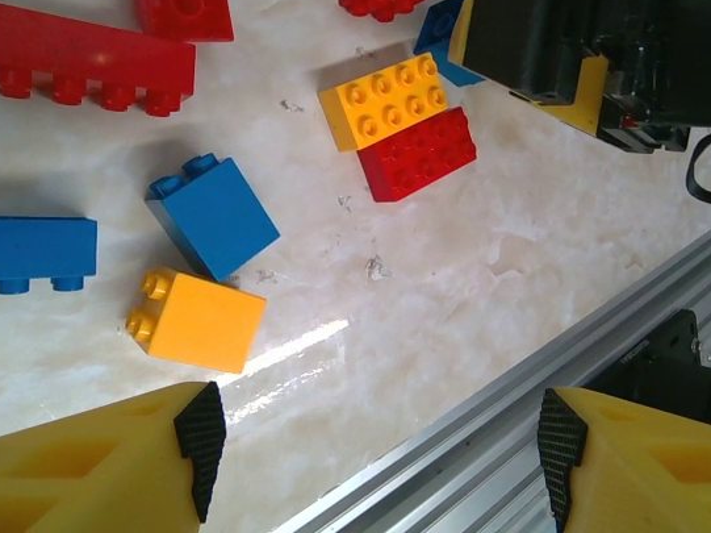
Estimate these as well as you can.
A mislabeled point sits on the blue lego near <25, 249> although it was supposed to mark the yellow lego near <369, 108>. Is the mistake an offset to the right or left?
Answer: Left
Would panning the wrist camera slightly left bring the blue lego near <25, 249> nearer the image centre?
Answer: Yes
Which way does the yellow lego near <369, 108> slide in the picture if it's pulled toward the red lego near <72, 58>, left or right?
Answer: Left
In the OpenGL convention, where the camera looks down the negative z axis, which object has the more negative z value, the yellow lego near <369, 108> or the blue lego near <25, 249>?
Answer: The yellow lego
